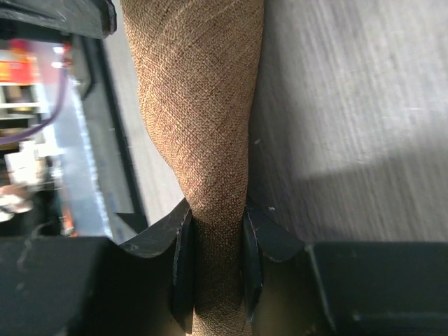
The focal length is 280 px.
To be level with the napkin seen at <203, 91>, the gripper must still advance 0.005 m.
